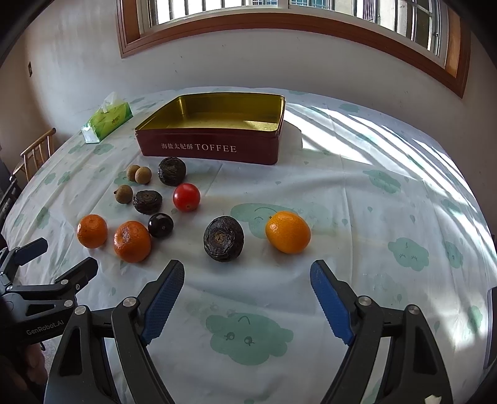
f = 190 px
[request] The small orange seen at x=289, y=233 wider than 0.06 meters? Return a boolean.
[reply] False
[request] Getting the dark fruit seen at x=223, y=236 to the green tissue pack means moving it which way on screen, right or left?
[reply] Left.
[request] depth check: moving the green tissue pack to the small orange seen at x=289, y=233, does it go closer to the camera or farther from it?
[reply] Closer.
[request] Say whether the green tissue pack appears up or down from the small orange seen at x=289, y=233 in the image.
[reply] Up.
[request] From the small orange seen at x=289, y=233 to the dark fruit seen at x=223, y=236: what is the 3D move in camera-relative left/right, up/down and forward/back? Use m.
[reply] Left by 0.055 meters, down by 0.003 meters, forward by 0.004 meters.
